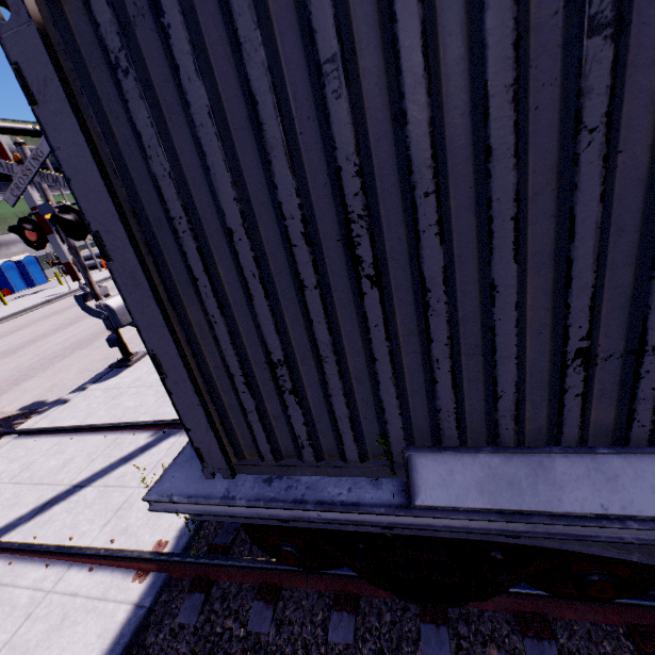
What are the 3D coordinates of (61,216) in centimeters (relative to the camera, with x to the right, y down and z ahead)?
(-553, -231, 714)

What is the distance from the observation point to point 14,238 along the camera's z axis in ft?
108

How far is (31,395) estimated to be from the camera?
353 inches

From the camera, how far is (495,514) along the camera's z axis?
171cm

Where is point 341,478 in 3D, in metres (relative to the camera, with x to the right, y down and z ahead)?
(0.09, 0.94, 2.12)

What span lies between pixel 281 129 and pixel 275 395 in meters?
1.36

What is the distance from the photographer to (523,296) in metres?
1.44

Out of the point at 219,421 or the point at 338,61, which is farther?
the point at 219,421

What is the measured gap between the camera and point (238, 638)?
9.28ft

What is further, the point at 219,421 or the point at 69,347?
the point at 69,347

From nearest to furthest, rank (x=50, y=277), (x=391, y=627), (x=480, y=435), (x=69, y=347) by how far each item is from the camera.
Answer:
(x=480, y=435) < (x=391, y=627) < (x=69, y=347) < (x=50, y=277)

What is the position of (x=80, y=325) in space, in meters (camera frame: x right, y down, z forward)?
(-10.75, -0.10, 14.96)

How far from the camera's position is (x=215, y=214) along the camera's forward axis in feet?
5.28

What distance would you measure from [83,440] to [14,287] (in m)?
34.9

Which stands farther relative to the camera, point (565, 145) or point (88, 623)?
point (88, 623)

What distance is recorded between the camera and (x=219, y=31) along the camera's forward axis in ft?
4.22

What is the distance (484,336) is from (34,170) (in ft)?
30.1

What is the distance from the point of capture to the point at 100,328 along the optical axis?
1372 centimetres

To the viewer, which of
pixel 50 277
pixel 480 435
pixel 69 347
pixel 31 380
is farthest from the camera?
pixel 50 277

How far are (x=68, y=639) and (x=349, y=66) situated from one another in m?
4.75

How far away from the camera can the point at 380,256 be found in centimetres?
150

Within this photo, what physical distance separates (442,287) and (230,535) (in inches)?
141

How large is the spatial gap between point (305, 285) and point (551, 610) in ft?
9.56
